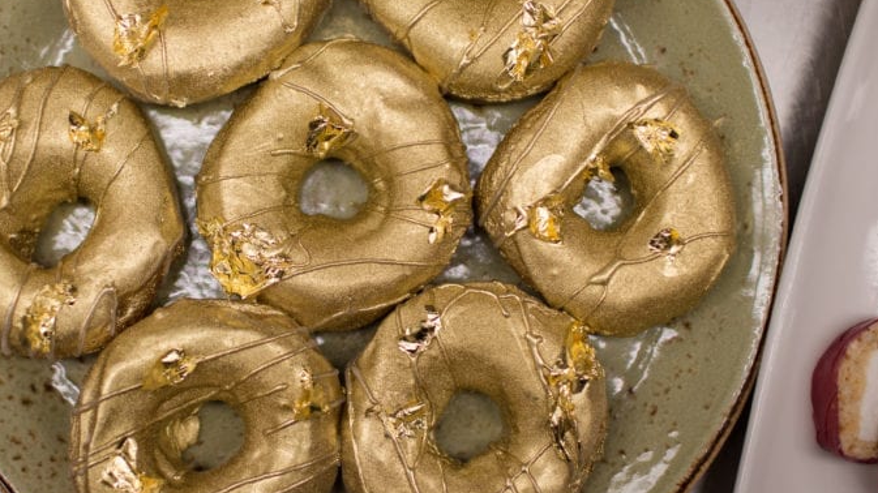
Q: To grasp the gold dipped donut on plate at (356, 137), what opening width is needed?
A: roughly 8.5 cm
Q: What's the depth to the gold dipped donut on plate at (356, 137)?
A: roughly 36.0 cm
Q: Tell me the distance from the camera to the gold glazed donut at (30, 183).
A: roughly 36.1 cm
